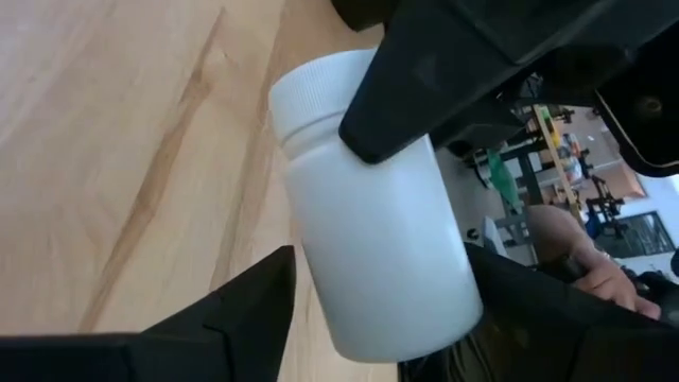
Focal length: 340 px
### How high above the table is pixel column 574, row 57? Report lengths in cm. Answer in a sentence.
Pixel column 574, row 57 is 17.5 cm above the table.

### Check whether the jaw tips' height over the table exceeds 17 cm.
No.

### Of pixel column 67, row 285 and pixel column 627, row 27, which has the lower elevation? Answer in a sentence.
Of pixel column 67, row 285 and pixel column 627, row 27, pixel column 67, row 285 is lower.

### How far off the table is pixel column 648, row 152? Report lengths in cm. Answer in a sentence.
Relative to the table, the height of pixel column 648, row 152 is 18.5 cm.

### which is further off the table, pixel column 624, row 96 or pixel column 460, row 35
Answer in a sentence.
Of pixel column 624, row 96 and pixel column 460, row 35, pixel column 624, row 96 is higher.

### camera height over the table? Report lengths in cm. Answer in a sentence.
The camera is 15.9 cm above the table.

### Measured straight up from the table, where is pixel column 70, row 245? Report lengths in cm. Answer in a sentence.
Measured up from the table, pixel column 70, row 245 is at 0.0 cm.

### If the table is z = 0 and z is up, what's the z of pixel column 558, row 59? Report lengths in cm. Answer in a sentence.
Pixel column 558, row 59 is 17.0 cm above the table.

